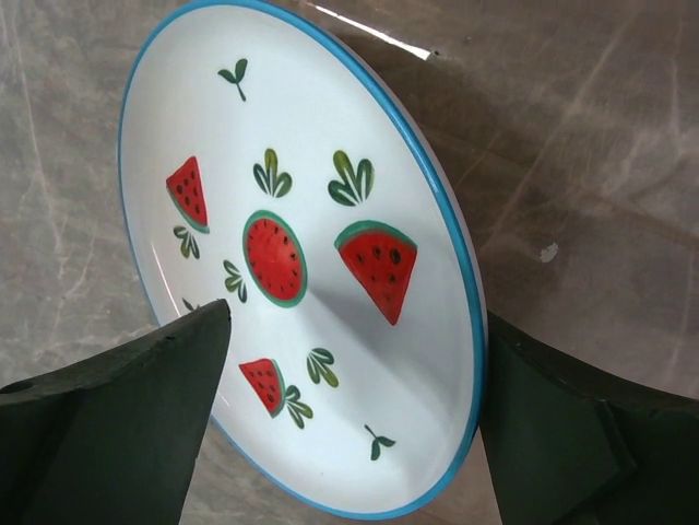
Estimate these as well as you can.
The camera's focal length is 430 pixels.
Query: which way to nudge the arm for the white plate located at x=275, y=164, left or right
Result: left
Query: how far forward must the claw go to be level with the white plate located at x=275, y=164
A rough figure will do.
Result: 4 cm
